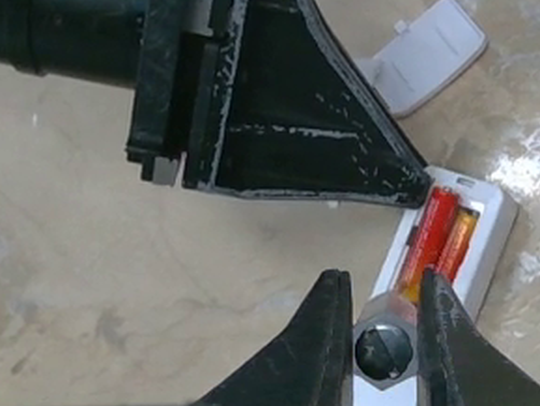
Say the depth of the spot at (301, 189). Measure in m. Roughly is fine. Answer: Maybe 0.25 m.
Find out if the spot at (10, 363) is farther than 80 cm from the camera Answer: Nope.
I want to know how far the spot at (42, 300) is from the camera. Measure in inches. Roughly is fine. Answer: 15 in or so.
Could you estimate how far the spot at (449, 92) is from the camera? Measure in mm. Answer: The spot at (449, 92) sits about 293 mm away.
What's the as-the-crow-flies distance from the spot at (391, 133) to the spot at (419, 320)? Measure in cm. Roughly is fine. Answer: It comes to 14 cm.
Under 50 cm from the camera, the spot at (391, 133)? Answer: Yep.
